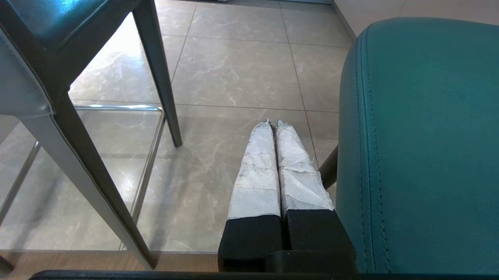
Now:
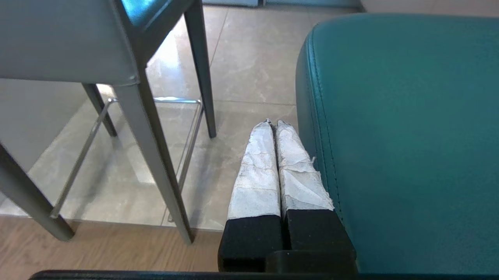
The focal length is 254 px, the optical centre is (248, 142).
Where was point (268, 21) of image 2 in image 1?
[239, 18]
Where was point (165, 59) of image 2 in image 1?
[127, 58]
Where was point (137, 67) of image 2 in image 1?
[47, 96]
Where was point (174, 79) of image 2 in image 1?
[136, 81]
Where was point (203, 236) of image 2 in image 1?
[167, 260]
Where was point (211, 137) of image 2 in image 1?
[176, 146]
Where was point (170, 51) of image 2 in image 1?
[132, 50]
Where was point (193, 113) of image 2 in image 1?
[157, 119]
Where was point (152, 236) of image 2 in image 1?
[109, 263]
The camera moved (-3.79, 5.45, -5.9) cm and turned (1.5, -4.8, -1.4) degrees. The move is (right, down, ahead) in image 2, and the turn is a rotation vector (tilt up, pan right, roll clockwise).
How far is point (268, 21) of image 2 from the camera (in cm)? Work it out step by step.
Match in image 1: (239, 18)
Lens distortion: small
Corrected for the turn = (239, 18) rotated by (-1.5, 4.8, 1.4) degrees = (263, 26)
Shift in x = 263 - 268 = -5 px, too small to triangulate
Depth by eye: about 175.0 cm
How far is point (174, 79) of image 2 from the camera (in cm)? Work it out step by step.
Match in image 1: (136, 81)
Lens distortion: small
Corrected for the turn = (136, 81) rotated by (-1.5, 4.8, 1.4) degrees = (163, 87)
Shift in x = 163 - 174 = -11 px
Pixels from centre = 163 - 248 = -85 px
Depth = (focal length * move right - pixels from centre * move ahead) / shift = (254 * (-3.79) - (-85) * (-5.9)) / (-11) = (-962.66 - 501.5) / (-11) = -1464.16 / (-11) = 133.1 cm
